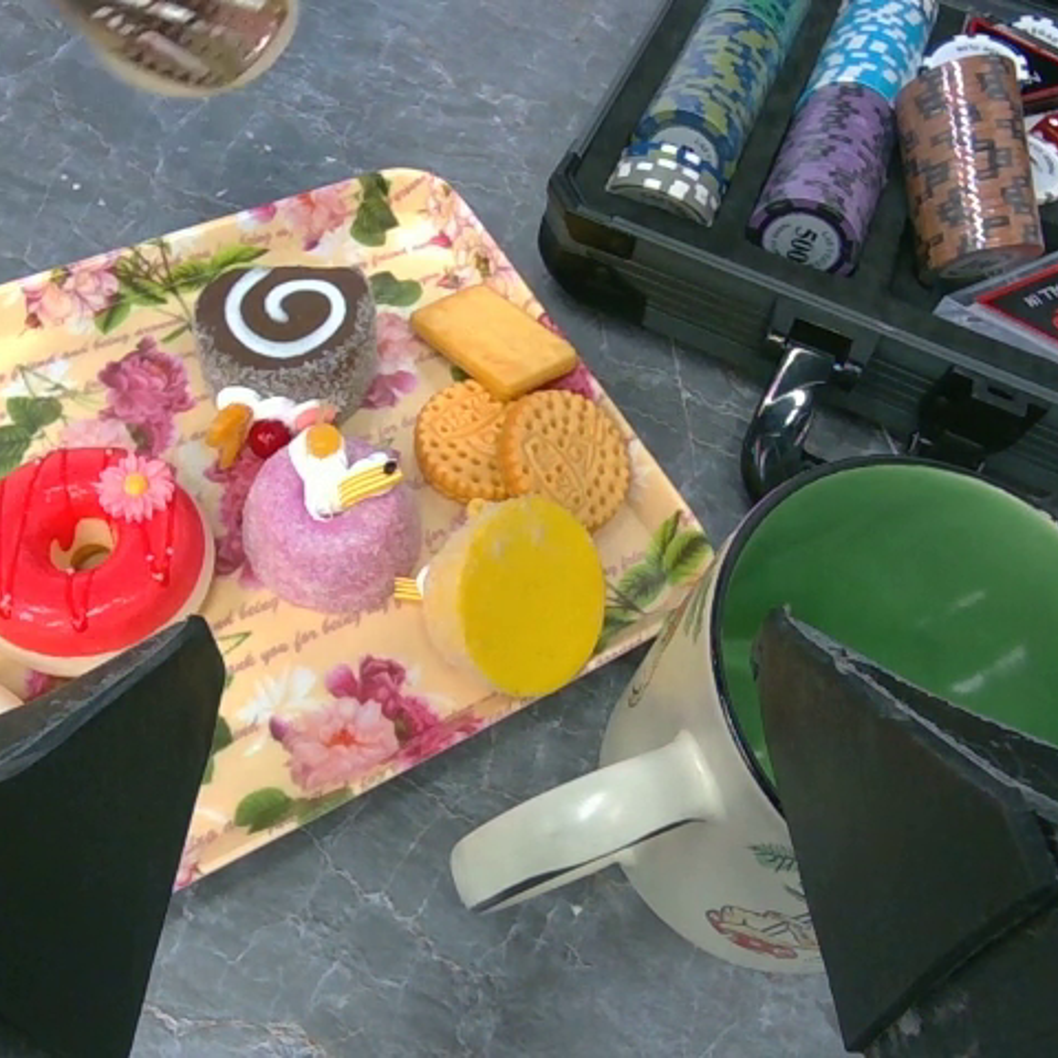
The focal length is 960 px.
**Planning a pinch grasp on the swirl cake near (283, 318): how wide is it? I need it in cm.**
About 5.6 centimeters.

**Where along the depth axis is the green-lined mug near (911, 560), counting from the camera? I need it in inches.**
It's 9.5 inches away.

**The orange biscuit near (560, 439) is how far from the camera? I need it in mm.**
Roughly 308 millimeters from the viewpoint.

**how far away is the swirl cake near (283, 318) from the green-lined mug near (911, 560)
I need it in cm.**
I'd say 19.9 centimeters.

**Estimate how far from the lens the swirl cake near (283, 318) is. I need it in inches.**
Maybe 12.0 inches.

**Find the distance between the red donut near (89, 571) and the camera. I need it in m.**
0.261 meters or so.

